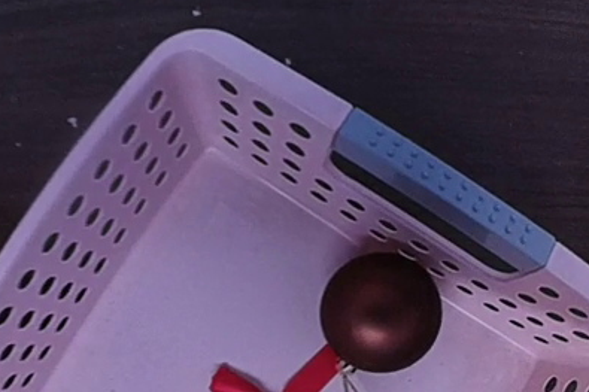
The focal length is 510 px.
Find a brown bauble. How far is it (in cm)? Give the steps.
Position in the image: (380, 306)
Opposite edges: (321, 313), (440, 313)
Size in pixels = 440 - 321 = 119 px
Physical size ≈ 4.6 cm
Distance = focal length * physical size / size in pixels = 510 * 4.6 / 119 = 19.7 cm
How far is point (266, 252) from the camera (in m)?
0.222
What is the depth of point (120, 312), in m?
0.207
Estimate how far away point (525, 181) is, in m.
0.253
